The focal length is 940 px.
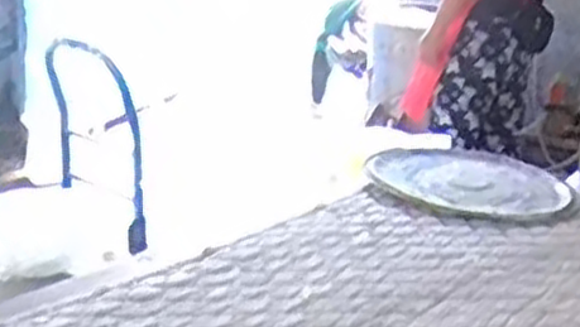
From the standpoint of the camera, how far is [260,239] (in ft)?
4.253

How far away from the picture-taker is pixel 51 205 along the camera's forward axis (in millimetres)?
2621

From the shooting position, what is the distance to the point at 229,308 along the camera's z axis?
109.4 cm

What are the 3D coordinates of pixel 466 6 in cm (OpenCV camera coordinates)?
(47.3, -41.9, 251.0)

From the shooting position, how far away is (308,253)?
48.78 inches

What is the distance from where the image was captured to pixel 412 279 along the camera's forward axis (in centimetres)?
119.0

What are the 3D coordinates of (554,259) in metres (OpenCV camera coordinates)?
(0.370, 0.134, 1.295)

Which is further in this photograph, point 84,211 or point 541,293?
point 84,211

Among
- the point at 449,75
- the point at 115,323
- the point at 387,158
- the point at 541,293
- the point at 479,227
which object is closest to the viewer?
the point at 115,323

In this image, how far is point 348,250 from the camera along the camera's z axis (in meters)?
1.248

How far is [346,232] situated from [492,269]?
0.673ft

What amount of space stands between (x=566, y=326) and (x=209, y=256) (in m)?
0.455

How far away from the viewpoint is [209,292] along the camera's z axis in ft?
3.703

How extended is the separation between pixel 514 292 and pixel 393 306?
0.560 feet

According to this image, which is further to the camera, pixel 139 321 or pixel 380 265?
pixel 380 265

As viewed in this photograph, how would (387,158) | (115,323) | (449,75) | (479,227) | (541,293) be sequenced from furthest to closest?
1. (449,75)
2. (387,158)
3. (479,227)
4. (541,293)
5. (115,323)

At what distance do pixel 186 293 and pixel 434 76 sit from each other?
158.1cm

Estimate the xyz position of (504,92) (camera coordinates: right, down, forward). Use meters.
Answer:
(0.611, -0.202, 2.660)

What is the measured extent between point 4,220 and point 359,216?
58.55 inches

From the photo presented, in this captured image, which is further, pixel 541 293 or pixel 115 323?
pixel 541 293

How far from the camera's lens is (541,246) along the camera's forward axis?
1.336m

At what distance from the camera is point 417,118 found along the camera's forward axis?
8.940 feet

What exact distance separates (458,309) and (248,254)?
284 mm
